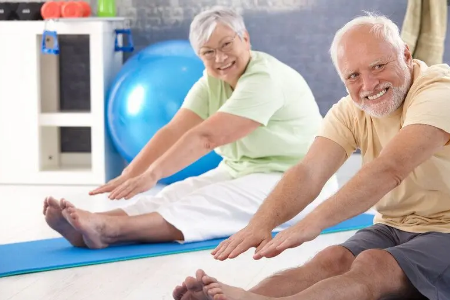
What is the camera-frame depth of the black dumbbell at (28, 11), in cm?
534.8
